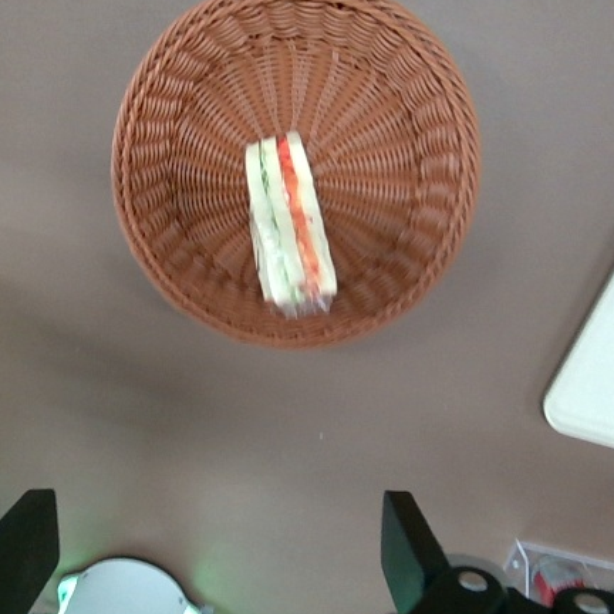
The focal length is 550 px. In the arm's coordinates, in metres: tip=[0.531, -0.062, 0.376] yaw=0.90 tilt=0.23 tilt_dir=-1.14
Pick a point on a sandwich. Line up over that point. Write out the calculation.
Sandwich: pixel (292, 228)
Where the gripper would land: (282, 266)
Offset right in the picture ≈ 0.006 m
Offset up in the picture ≈ 0.024 m
Picture right, in the arm's axes = (cos(yaw), sin(yaw)) = (cos(0.90), sin(0.90)) = (0.622, 0.783)
Picture up, in the arm's axes = (-sin(yaw), cos(yaw)) = (-0.783, 0.622)
Move = offset right × picture right + offset up × picture up = 0.006 × (0.622, 0.783) + 0.024 × (-0.783, 0.622) = (-0.015, 0.020) m
Goal = tip + move = (0.531, -0.062) + (-0.015, 0.020) = (0.516, -0.042) m
Distance to move = √((-0.015)² + 0.020²) = 0.025 m
Lined up before moving (within 0.02 m)? 0.025 ≥ 0.02, so no
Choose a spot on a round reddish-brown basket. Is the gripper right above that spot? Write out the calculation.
Round reddish-brown basket: pixel (172, 245)
Where the gripper would land: (282, 266)
Offset right in the picture ≈ -0.105 m
Offset up in the picture ≈ -0.007 m, ignoring height (the point only appears above the landing spot because of the viewpoint)
Picture right, in the arm's axes = (cos(yaw), sin(yaw)) = (cos(0.90), sin(0.90)) = (0.622, 0.783)
Picture up, in the arm's axes = (-sin(yaw), cos(yaw)) = (-0.783, 0.622)
Move = offset right × picture right + offset up × picture up = -0.105 × (0.622, 0.783) + (-0.007) × (-0.783, 0.622) = (-0.060, -0.087) m
Goal = tip + move = (0.531, -0.062) + (-0.060, -0.087) = (0.471, -0.149) m
Distance to move = √((-0.060)² + (-0.087)²) = 0.106 m
Lined up (within 0.02 m)? 0.106 ≥ 0.02, so no
